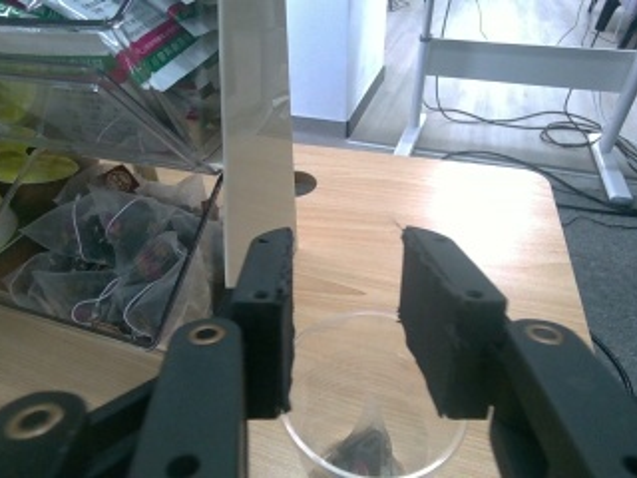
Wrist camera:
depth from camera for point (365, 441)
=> It's 234 mm away.
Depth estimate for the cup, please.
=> I'd estimate 251 mm.
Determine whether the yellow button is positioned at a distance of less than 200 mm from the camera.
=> I don't see a yellow button.
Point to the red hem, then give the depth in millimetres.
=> I'd need a view that shows the red hem, and this one doesn't.
